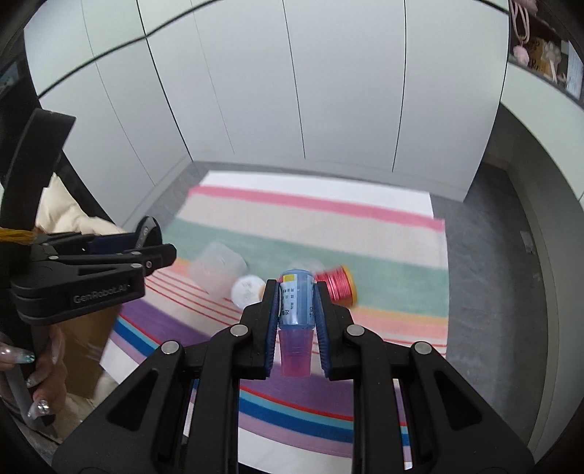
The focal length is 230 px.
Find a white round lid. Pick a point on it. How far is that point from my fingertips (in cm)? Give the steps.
Where the fingertips would meet: pixel (294, 292), depth ≈ 12.9 cm
White round lid: pixel (248, 290), depth ≈ 32.0 cm
Forward = object depth - fingertip depth = 32.0 - 12.9 = 19.1 cm
Right of the fingertips ≈ -6.6 cm
Down from the fingertips ≈ 5.2 cm
Total distance = √(forward² + right² + down²) = √(19.1² + (-6.6)² + 5.2²) = 20.9 cm
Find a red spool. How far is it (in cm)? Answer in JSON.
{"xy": [338, 284], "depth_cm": 27.0}
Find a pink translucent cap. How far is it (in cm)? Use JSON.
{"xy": [296, 352], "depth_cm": 10.1}
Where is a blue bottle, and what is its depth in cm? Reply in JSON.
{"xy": [296, 299], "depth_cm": 10.6}
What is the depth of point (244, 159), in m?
1.344
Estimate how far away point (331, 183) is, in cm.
46.8
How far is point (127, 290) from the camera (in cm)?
9.6
